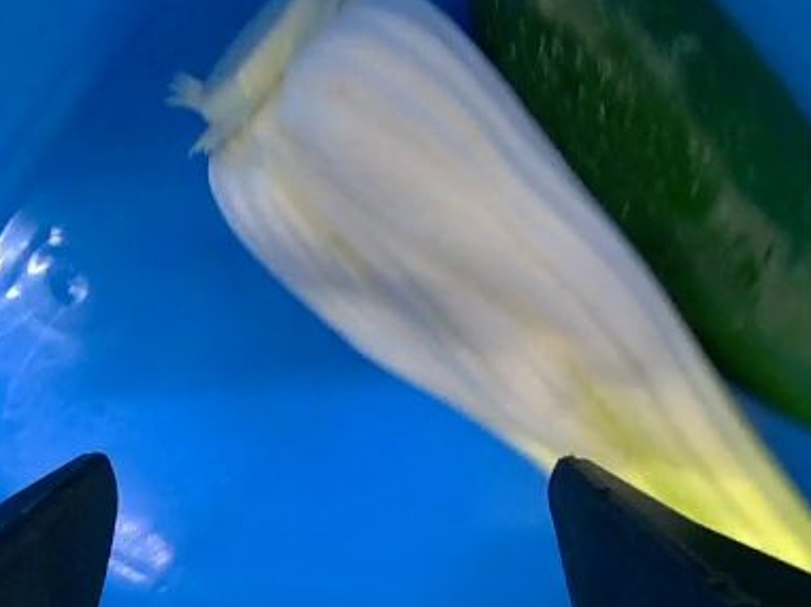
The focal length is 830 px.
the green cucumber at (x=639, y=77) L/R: Right
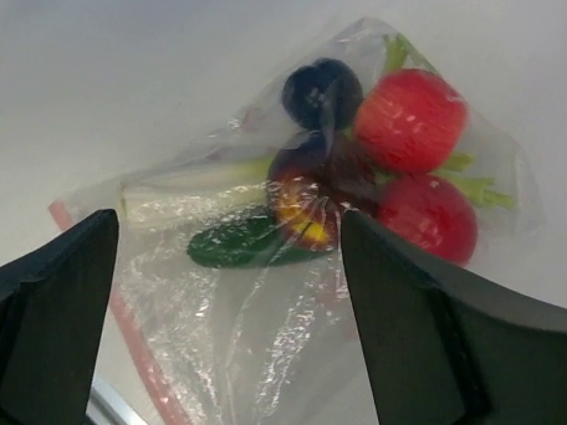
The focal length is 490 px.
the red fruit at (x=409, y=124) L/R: Right
